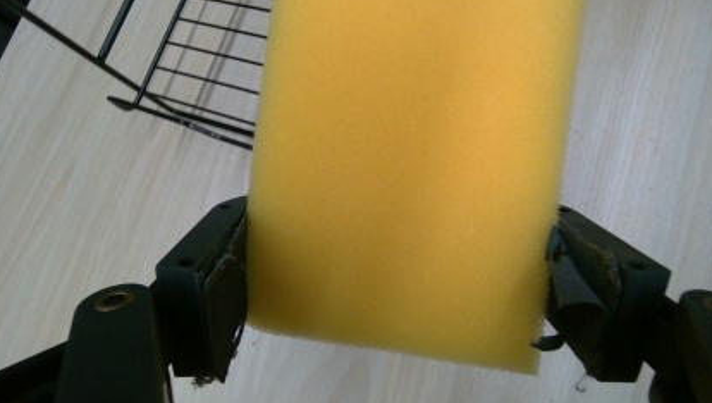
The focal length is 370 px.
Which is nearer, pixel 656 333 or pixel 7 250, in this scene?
pixel 656 333

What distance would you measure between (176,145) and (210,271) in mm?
220

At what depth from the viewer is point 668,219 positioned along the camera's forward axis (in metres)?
0.197

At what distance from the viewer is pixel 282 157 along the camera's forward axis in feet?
0.273

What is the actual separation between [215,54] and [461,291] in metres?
0.259

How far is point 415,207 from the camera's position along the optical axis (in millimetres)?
81

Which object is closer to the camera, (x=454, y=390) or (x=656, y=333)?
(x=656, y=333)

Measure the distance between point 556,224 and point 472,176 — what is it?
0.075ft

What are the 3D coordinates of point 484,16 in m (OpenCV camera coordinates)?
(0.026, -0.038, 0.077)

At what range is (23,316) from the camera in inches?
9.99

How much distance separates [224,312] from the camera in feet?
0.242

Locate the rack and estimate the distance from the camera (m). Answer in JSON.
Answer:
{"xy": [176, 80], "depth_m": 0.272}

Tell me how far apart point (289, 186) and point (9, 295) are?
0.968 ft

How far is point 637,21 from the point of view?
0.735 ft

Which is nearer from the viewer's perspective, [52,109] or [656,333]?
[656,333]

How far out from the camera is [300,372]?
21.3cm

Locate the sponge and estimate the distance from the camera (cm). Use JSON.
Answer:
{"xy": [413, 167], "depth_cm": 8.0}

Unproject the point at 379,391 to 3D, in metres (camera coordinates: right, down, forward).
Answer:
(0.013, 0.105, 0.205)

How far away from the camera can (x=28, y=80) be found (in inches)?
11.65
